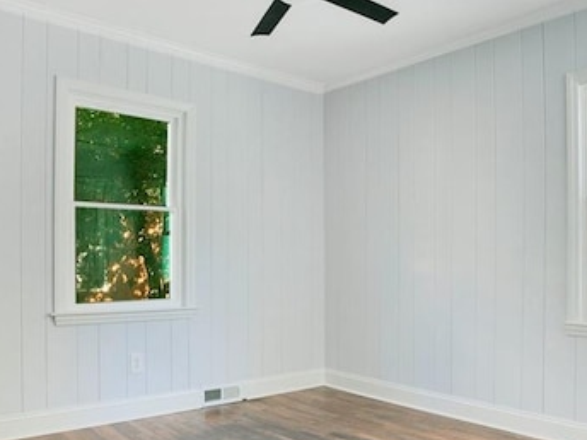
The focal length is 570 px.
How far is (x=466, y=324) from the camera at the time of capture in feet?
13.0

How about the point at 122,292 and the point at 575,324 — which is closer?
the point at 575,324

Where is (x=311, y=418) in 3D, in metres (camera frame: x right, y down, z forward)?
(0.13, 1.39, 3.89)

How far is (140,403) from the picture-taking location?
3897 mm

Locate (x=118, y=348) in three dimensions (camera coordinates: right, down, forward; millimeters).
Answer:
(-1198, 888, 3846)

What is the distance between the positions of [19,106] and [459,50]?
2971 mm

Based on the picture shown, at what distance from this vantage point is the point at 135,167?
13.5 feet

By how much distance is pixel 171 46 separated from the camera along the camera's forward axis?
422 centimetres

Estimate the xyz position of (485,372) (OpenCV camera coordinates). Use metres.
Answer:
(1.30, 1.04, 3.80)

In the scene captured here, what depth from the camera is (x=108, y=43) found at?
394 centimetres

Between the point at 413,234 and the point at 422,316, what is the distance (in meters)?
0.63

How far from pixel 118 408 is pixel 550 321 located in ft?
9.43

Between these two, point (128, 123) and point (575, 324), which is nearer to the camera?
point (575, 324)

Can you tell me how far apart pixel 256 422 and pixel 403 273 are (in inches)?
62.6

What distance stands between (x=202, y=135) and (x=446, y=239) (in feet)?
6.55

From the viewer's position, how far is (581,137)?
3.45m

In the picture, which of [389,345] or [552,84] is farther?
[389,345]

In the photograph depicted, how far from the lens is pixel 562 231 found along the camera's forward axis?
349 centimetres

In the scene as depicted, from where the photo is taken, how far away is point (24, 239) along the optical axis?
351 centimetres

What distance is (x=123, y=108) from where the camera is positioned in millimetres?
4029

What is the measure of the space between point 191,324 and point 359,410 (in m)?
1.40
